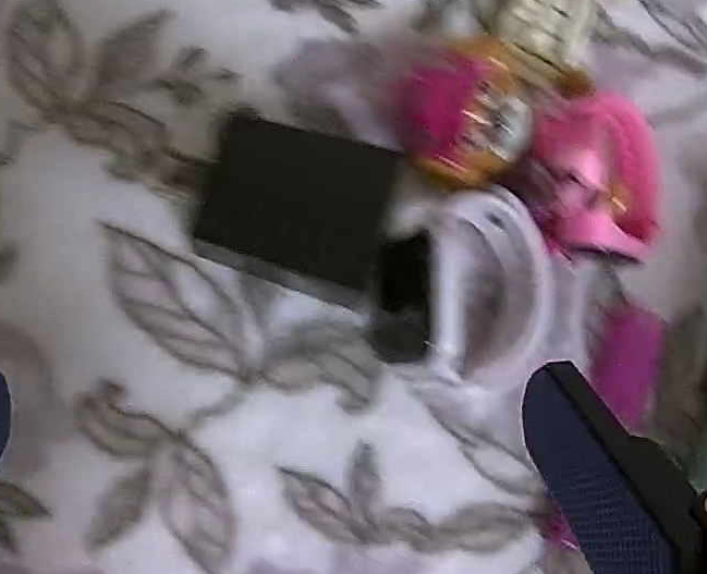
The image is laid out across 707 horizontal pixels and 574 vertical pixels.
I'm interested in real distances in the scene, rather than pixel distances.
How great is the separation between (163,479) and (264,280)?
6.6cm

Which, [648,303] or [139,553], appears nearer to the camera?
[139,553]

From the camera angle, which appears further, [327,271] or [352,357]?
[352,357]

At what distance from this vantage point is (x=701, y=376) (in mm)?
224

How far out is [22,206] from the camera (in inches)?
7.29

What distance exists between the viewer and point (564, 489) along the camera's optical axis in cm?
10.5

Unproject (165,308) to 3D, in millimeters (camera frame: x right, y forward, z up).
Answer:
(-55, 190, -7)

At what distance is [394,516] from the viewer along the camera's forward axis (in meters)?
0.194

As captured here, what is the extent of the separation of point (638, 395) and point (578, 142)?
8.8 centimetres

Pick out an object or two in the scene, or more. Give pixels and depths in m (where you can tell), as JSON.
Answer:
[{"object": "white band", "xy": [495, 296]}, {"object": "pink watch", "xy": [604, 176], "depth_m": 0.173}, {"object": "black box", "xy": [299, 215], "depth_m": 0.175}]

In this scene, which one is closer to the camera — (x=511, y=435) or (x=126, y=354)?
(x=126, y=354)

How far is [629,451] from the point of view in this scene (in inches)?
3.62

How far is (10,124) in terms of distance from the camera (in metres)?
0.188

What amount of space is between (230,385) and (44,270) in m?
0.065

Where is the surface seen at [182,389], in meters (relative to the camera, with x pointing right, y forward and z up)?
(-0.048, 0.187, -0.030)

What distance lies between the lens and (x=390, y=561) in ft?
0.628

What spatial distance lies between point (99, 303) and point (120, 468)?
4.9cm

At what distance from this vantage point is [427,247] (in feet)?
0.584
